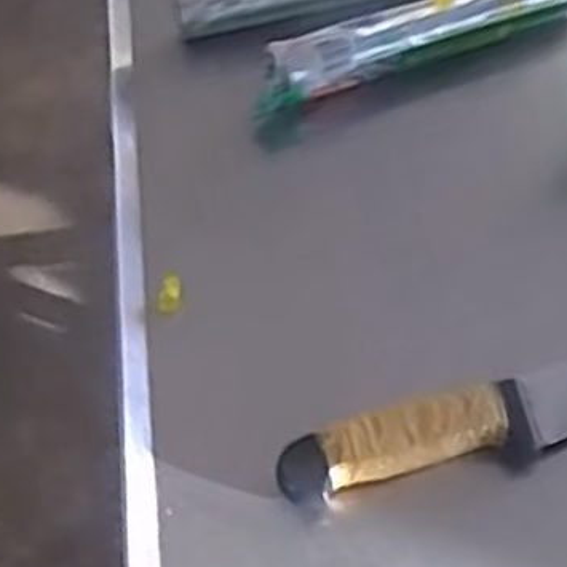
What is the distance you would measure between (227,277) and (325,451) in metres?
0.22

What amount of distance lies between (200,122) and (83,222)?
925mm

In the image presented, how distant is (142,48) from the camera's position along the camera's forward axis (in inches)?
33.00

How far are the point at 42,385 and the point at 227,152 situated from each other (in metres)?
0.86

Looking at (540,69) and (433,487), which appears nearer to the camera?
(433,487)

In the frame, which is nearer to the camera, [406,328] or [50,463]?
[406,328]

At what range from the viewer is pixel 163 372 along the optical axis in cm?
75.9

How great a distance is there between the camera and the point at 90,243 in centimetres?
166.2

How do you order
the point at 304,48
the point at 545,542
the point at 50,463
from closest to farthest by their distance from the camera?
the point at 545,542
the point at 304,48
the point at 50,463

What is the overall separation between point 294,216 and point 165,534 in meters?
0.28

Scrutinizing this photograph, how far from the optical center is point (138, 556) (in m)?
0.57

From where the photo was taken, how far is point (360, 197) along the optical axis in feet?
2.60

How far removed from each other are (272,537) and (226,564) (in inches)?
1.14

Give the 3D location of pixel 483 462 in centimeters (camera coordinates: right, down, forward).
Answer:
(10.9, 9.8, 60.7)

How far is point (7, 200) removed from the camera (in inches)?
67.69

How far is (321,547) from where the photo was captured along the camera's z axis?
23.06 inches

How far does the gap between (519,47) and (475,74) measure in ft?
0.12

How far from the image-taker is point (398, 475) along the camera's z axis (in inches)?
23.65

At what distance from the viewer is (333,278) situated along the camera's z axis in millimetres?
787

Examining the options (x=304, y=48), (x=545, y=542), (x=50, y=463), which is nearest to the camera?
(x=545, y=542)

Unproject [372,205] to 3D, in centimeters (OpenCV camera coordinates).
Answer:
(6.3, -5.4, 79.1)

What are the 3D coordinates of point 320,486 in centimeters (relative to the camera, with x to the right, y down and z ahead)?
(1.9, 10.7, 58.6)

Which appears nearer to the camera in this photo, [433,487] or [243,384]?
[433,487]
